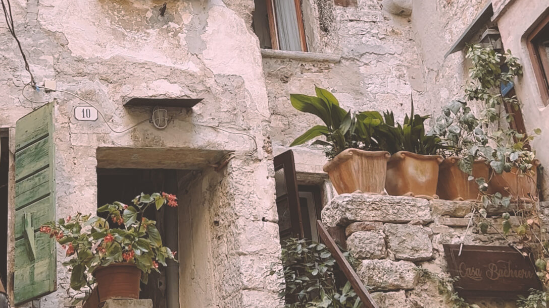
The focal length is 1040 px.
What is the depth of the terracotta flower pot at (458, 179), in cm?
684.0
